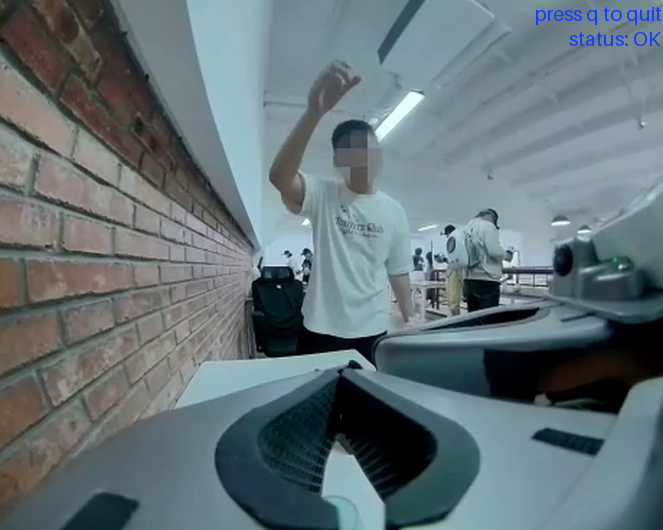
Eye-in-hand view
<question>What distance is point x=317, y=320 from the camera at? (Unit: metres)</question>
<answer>0.83 m</answer>
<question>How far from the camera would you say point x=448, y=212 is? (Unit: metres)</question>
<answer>4.01 m</answer>
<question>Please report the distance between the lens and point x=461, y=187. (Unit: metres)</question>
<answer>3.92 m</answer>
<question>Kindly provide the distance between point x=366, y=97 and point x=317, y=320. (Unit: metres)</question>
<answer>2.39 m</answer>
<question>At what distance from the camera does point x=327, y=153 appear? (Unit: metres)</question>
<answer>3.18 m</answer>
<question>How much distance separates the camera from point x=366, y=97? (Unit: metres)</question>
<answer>2.00 m</answer>
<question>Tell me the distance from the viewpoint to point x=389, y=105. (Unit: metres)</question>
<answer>2.08 m</answer>
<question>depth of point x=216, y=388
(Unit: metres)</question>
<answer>0.52 m</answer>
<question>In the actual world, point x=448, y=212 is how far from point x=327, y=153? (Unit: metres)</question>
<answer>2.66 m</answer>
